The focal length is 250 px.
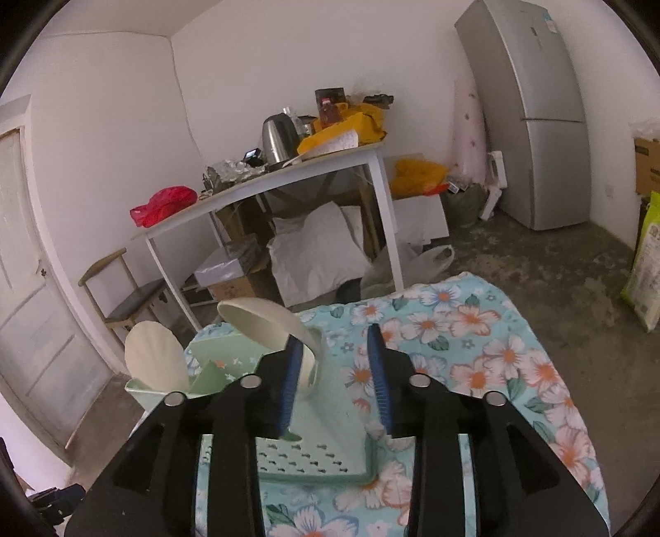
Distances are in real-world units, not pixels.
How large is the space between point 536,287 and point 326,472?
3.967 feet

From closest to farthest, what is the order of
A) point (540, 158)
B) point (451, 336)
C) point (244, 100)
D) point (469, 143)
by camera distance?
1. point (451, 336)
2. point (540, 158)
3. point (469, 143)
4. point (244, 100)

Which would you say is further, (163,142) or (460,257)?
(163,142)

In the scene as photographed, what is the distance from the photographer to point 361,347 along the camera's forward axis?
315 millimetres

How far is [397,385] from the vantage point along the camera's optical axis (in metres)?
0.08

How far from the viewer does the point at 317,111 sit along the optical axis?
166.3 centimetres

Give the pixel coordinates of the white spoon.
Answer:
(272, 322)

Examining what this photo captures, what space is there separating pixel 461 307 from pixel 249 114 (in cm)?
217.0

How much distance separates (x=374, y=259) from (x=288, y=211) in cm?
72.1

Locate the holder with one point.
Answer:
(231, 351)

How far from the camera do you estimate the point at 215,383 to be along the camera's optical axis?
0.626ft

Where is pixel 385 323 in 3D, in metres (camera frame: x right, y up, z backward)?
(0.067, -0.072, -0.346)

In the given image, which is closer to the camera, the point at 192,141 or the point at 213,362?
the point at 213,362

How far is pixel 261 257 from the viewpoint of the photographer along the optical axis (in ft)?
4.24

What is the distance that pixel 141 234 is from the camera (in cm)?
92.2

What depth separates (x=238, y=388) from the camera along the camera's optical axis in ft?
0.23

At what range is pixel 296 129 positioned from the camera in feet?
2.57

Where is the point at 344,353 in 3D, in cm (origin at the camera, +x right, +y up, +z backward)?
(0.9, -10.4, -31.2)

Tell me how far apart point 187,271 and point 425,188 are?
1.88 m
